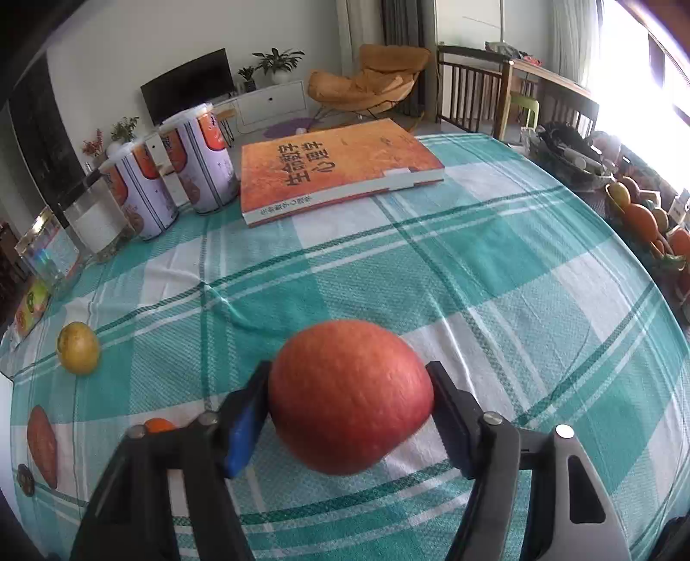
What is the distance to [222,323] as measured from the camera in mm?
170

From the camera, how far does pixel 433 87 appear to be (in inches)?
59.18

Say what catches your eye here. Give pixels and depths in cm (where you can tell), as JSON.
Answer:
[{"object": "white cabinet", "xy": [271, 100], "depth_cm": 178.6}, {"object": "checked tablecloth", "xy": [496, 267], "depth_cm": 17.6}, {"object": "orange lounge chair", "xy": [370, 81], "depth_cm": 133.0}, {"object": "TV", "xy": [189, 84]}]

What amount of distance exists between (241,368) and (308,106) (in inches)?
99.84

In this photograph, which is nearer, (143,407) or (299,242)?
(143,407)

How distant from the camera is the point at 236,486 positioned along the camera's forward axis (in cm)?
10.6

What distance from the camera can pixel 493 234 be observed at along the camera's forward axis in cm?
19.7

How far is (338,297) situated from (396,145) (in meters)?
0.20

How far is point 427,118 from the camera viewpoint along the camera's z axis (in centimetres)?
177.0

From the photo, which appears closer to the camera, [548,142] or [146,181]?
[146,181]

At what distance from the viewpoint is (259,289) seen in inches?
7.26

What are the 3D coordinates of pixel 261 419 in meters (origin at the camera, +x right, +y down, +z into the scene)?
(-0.033, 0.047, 0.090)

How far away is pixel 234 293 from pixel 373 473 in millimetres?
152

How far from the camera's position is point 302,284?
183 mm

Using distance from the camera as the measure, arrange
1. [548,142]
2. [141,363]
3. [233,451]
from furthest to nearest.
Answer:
[548,142]
[141,363]
[233,451]

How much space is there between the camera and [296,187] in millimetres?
223

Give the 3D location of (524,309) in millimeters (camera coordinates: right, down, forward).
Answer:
(120, 8, 153)

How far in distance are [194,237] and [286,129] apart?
82.53 inches
